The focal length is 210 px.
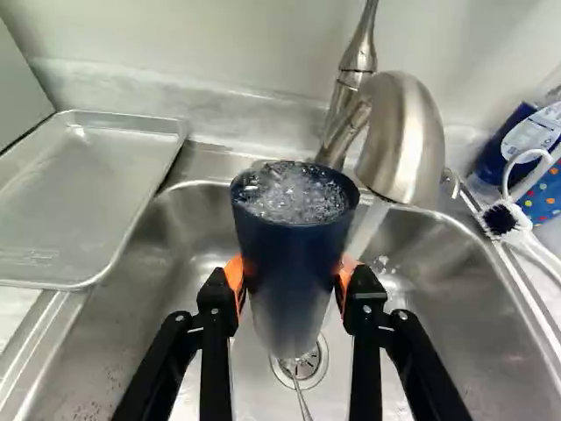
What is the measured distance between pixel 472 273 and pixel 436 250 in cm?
6.5

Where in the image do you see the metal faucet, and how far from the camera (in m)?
[405,137], 0.119 m

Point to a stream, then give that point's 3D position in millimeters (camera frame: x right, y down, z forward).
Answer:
[365,226], at (56, 5, 152)

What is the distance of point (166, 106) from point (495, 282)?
2.022 ft

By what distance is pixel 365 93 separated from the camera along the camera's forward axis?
0.181 m

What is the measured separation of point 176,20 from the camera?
30.5 cm

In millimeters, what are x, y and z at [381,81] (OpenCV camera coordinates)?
(68, -101, 152)

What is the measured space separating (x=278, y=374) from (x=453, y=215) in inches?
16.83

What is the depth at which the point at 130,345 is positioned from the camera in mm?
280

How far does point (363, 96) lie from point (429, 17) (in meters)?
0.246

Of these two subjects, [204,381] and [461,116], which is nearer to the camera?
[204,381]

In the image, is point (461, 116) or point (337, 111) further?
point (461, 116)

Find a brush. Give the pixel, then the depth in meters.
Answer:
[504, 218], 0.329 meters

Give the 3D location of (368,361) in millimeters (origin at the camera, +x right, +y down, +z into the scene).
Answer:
(37, 66, 96)

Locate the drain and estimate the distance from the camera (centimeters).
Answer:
(302, 364), 38.9 centimeters

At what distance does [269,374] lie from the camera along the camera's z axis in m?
0.372

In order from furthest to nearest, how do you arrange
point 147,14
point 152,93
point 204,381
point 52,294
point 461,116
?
1. point 461,116
2. point 152,93
3. point 147,14
4. point 52,294
5. point 204,381

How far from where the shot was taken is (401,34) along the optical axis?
0.309m

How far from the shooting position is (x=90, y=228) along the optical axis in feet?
0.850

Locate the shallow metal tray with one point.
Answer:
[79, 202]

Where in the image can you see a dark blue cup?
(293, 250)

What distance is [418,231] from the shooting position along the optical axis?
39.8cm

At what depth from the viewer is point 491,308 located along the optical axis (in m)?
0.311
